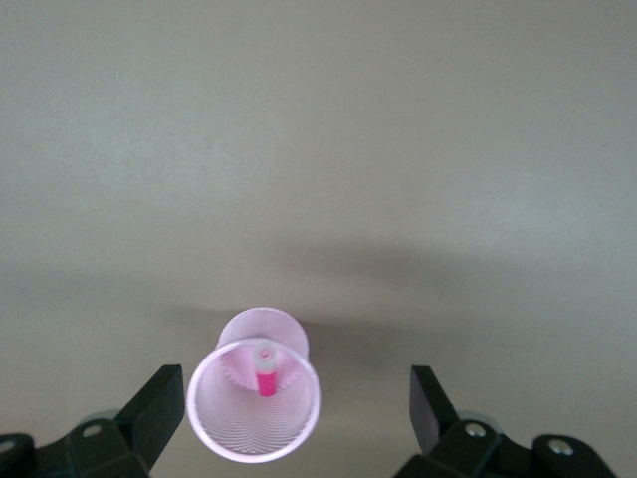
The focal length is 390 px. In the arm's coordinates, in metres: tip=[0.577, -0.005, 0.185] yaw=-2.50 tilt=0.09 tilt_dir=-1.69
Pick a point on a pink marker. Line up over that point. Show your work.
Pink marker: pixel (264, 351)
Where the gripper would land: (297, 306)
Error right in the picture ≈ -0.021 m
Error up in the picture ≈ -0.008 m
Picture right, in the arm's axes = (cos(yaw), sin(yaw)) = (cos(-2.50), sin(-2.50)) = (-0.801, -0.598)
Picture up, in the arm's axes = (-sin(yaw), cos(yaw)) = (0.598, -0.801)
Move = error right × picture right + error up × picture up = -0.021 × (-0.801, -0.598) + (-0.008) × (0.598, -0.801) = (0.012, 0.019) m
Target = tip + move = (0.577, -0.005) + (0.012, 0.019) = (0.589, 0.014) m
Length of the move = √(0.012² + 0.019²) = 0.022 m
Already lined up (within 0.02 m)? 0.022 ≥ 0.02, so no
